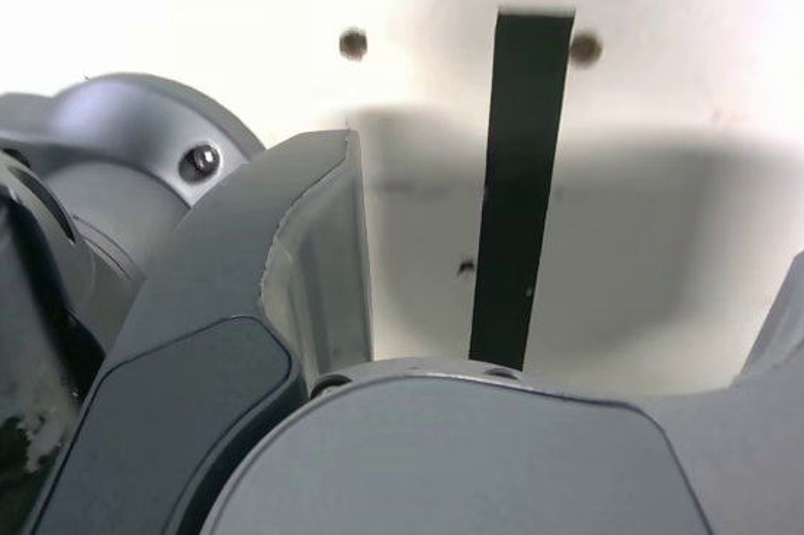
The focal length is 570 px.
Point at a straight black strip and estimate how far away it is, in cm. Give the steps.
Pixel: (533, 42)
Opposite edges: (486, 185), (549, 193)
Apparent size = sqrt((549 - 486)^2 + (193 - 185)^2) = 64 px
Actual size ≈ 1.9 cm
Distance = focal length * actual size / apparent size = 570 * 1.9 / 64 = 16.9 cm
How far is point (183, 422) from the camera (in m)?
0.06
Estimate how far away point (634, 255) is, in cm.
17.8
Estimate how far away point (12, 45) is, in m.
0.20
